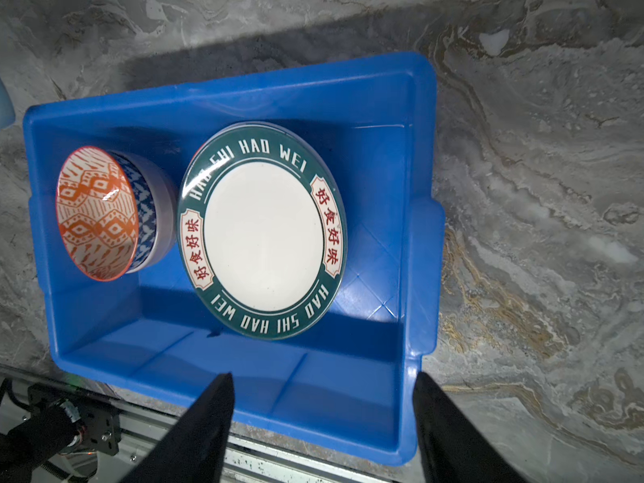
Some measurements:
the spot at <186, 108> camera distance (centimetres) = 21
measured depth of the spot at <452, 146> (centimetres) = 23
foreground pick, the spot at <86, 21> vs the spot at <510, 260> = spot at <510, 260>
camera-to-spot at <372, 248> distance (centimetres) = 27
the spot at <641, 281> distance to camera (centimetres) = 21
